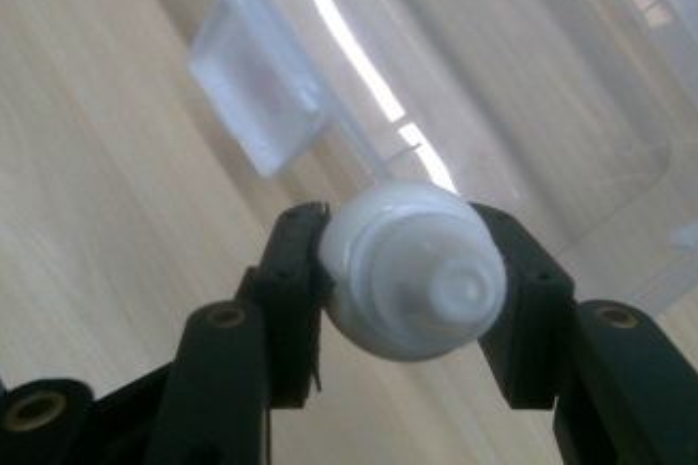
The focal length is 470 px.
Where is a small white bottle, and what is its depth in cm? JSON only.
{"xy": [410, 256], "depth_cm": 7.0}
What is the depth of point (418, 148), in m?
0.268
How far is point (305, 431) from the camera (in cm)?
25.4
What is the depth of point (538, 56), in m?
0.276
